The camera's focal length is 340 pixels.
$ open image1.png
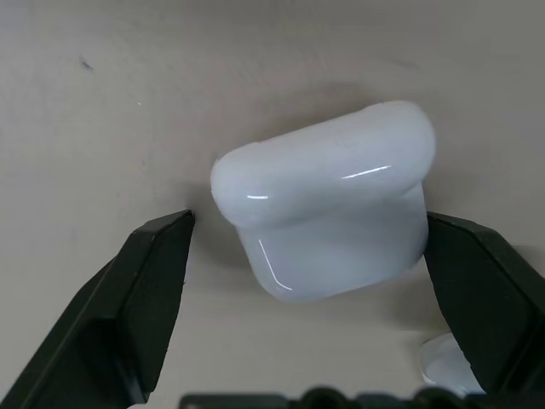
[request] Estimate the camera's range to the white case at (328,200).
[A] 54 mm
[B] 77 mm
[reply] [B]
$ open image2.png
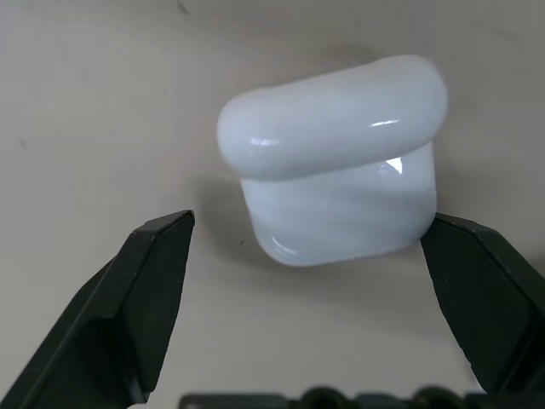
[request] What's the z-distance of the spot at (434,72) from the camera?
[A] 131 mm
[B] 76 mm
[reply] [B]
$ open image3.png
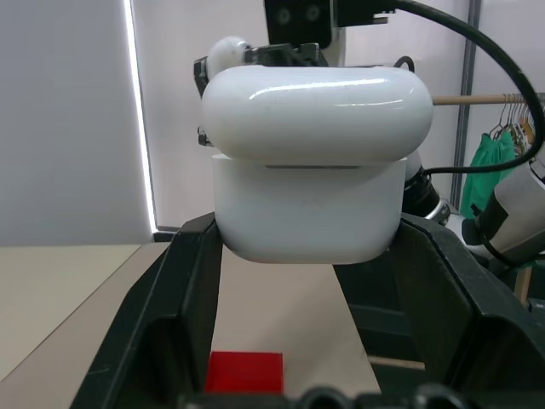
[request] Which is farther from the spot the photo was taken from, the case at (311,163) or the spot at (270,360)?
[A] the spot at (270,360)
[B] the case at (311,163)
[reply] [A]
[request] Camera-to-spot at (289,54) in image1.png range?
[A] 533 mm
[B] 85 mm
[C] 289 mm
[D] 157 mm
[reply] [B]
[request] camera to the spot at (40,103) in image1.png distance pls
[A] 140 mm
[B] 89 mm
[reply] [B]
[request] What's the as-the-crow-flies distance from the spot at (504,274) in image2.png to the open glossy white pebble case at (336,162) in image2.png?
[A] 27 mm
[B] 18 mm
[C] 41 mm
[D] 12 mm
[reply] [C]
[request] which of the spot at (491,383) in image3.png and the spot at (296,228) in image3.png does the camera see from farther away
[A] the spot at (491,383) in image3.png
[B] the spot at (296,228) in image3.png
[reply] [B]
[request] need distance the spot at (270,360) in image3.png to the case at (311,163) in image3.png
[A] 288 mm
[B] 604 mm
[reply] [A]
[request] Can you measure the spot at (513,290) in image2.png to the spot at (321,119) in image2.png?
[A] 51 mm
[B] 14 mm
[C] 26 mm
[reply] [A]
